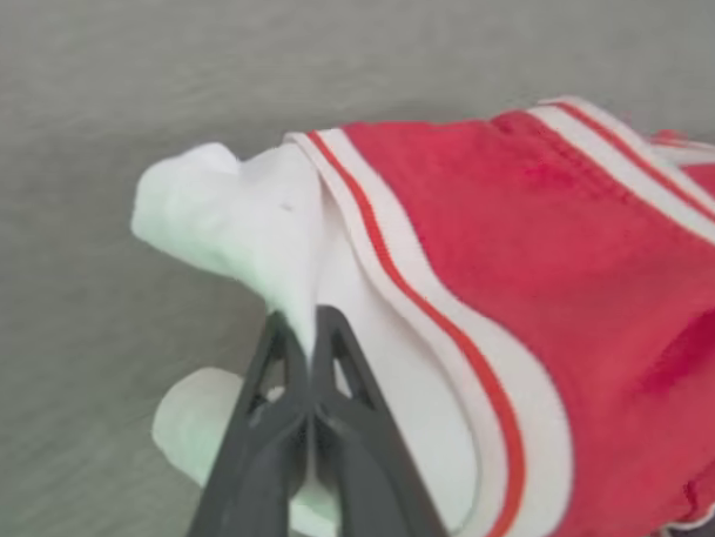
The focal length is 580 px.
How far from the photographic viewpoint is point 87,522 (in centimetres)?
17.2

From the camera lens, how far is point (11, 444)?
168 mm

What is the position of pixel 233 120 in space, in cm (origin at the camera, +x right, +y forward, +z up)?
(-4.9, 22.3, 5.8)

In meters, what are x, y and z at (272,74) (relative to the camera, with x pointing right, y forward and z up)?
(-0.035, 0.235, 0.081)

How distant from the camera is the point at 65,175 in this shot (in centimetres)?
19.2

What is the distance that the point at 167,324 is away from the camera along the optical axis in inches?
7.63

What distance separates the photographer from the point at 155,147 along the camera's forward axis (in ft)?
0.682

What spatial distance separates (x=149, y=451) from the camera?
0.600 feet

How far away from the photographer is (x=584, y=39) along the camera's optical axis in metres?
0.315

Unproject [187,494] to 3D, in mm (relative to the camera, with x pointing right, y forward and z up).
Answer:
(-55, 186, -73)

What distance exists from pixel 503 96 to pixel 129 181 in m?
0.182

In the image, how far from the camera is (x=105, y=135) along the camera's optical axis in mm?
202

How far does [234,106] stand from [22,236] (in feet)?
0.303

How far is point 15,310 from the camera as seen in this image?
0.176 metres
